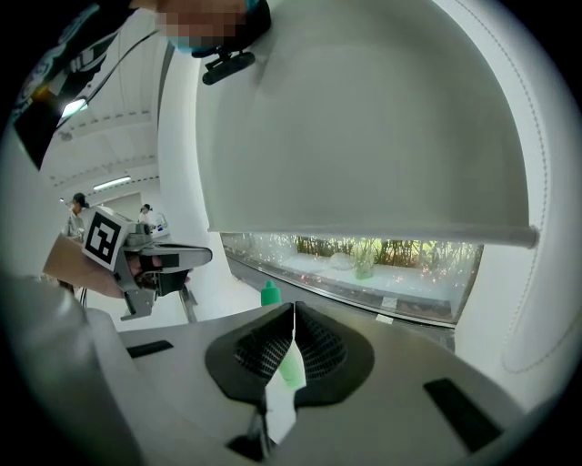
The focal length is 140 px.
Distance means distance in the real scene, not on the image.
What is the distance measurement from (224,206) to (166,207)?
32.4 centimetres

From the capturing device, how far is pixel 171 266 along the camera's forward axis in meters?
0.147

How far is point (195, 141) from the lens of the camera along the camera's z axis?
1.658 feet

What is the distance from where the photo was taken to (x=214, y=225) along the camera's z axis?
1.824 feet

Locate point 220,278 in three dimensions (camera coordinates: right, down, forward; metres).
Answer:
(-0.349, 0.221, 0.606)

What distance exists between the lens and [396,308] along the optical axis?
261 mm

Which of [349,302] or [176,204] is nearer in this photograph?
[349,302]

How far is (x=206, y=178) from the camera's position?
498 millimetres

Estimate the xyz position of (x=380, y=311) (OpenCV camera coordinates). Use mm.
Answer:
(213, 189, 273)

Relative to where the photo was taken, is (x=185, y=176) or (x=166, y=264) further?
(x=185, y=176)

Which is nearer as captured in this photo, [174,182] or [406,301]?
[406,301]

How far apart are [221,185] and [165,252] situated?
33.3 cm

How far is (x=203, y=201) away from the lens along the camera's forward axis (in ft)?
1.869

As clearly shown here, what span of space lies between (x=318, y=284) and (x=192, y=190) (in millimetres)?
662

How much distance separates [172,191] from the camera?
48.1 centimetres

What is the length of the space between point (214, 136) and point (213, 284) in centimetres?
61.3

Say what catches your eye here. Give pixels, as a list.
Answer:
- broad white canopy [364, 119]

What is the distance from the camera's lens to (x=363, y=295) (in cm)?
33.4
